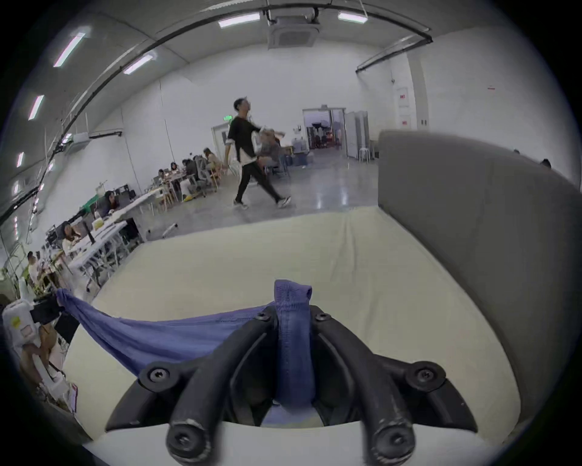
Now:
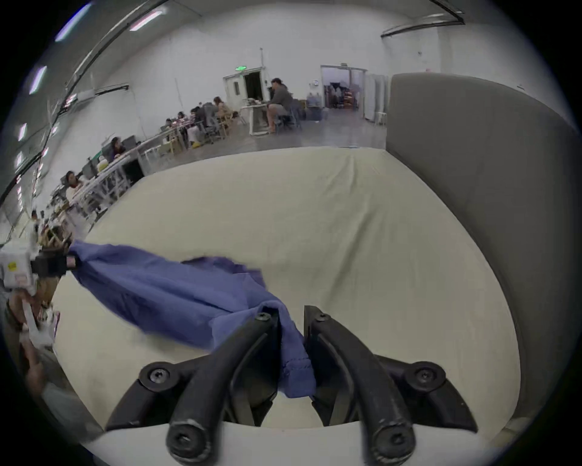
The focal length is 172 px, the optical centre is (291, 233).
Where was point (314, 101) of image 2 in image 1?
[299, 146]
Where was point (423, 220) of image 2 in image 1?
[423, 293]
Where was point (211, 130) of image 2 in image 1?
[202, 183]
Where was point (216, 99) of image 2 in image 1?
[206, 151]
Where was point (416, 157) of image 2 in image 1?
[411, 218]
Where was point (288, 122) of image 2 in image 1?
[276, 170]
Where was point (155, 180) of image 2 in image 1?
[155, 249]
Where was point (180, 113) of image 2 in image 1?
[172, 164]
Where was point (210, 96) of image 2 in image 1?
[200, 147]
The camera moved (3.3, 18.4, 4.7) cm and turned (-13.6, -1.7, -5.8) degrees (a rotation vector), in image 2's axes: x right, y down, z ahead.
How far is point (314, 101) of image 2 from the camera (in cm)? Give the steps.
In image 1: (299, 146)
Lens distortion: too large to triangulate
Depth ≈ 481.6 cm
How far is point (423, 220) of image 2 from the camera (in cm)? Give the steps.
In image 1: (423, 293)
Lens distortion: too large to triangulate
Depth ≈ 44.0 cm
